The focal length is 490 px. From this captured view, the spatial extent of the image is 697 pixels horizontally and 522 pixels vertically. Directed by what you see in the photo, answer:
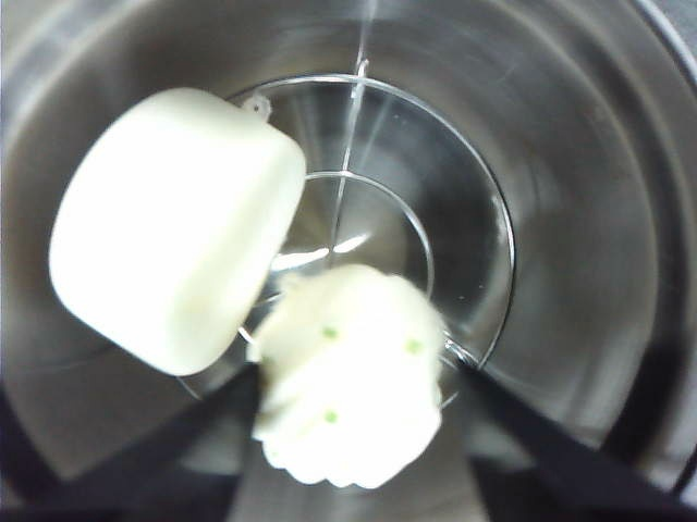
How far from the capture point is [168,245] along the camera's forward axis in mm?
95

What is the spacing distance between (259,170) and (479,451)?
0.246ft

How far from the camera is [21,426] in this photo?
104 millimetres

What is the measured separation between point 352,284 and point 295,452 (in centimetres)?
4.0

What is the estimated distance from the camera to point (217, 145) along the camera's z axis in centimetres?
9.5

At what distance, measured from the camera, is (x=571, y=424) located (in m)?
0.131

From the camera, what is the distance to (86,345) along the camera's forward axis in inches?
4.76

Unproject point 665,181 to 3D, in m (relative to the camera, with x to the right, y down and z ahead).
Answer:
(0.060, -0.015, 0.095)

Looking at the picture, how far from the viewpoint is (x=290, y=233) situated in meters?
0.170

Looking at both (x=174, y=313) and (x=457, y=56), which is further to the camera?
(x=457, y=56)

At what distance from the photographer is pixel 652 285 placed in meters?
0.108

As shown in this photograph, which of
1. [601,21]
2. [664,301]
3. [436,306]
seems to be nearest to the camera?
[601,21]

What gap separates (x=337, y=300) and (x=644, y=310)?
69mm

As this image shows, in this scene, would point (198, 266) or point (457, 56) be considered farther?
point (457, 56)

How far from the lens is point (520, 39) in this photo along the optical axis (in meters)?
0.103

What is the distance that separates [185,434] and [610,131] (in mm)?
100

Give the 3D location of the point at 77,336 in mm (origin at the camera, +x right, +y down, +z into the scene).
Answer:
(-66, 18, 117)

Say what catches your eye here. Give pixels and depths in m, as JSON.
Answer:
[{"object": "smooth bun", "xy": [175, 228], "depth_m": 0.095}]
